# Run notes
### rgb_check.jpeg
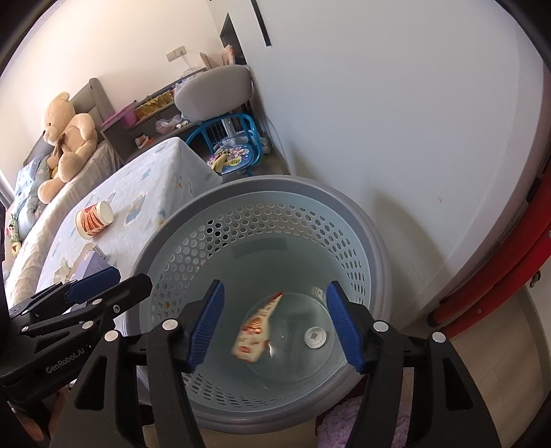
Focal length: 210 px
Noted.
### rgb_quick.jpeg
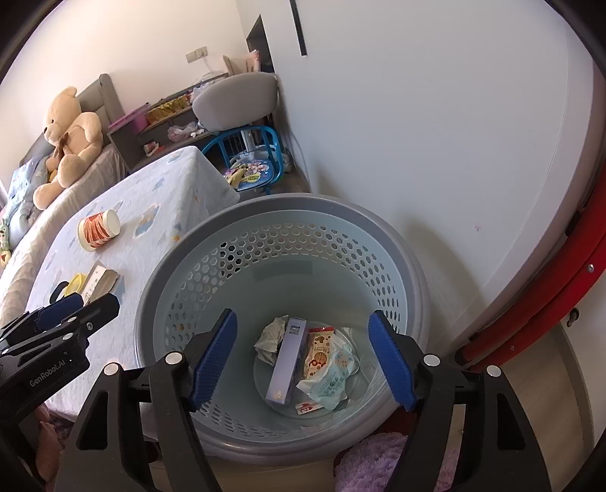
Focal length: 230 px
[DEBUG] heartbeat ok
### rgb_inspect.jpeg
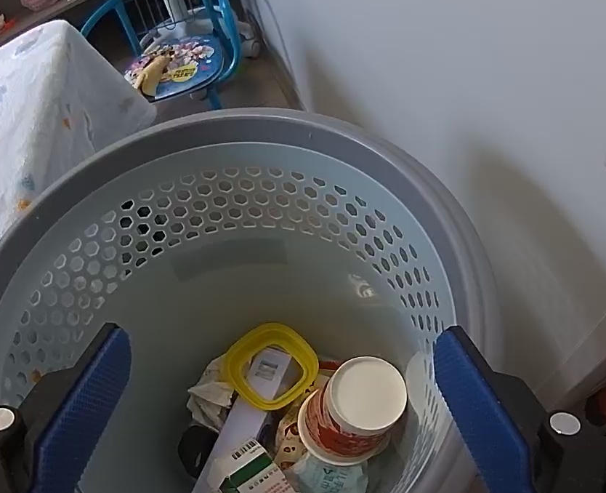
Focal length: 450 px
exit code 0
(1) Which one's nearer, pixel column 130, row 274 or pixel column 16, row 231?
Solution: Pixel column 130, row 274 and pixel column 16, row 231 differ in depth, and the closer of them is pixel column 16, row 231.
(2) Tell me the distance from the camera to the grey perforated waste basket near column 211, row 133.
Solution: The camera sees the grey perforated waste basket near column 211, row 133 at a depth of 9.8 in.
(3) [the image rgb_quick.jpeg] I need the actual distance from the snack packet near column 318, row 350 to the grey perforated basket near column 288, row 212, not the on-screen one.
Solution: Taking depth into account, the snack packet near column 318, row 350 and the grey perforated basket near column 288, row 212 are 9.1 in apart.
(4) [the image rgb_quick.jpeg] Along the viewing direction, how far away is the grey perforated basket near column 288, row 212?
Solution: The camera sees the grey perforated basket near column 288, row 212 at a depth of 10.6 in.
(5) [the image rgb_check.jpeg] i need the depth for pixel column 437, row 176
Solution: From the look of it, pixel column 437, row 176 is 5.4 in from the camera.
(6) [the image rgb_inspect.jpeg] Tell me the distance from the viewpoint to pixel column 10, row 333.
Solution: Pixel column 10, row 333 sits 8.4 in from the camera.
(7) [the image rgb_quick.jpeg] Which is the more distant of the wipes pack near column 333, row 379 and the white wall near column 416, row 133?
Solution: When the wipes pack near column 333, row 379 and the white wall near column 416, row 133 are compared by camera distance, the farther is the wipes pack.
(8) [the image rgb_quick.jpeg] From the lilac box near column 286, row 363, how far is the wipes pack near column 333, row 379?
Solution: The real-world distance between the lilac box near column 286, row 363 and the wipes pack near column 333, row 379 is approximately 3.1 in.
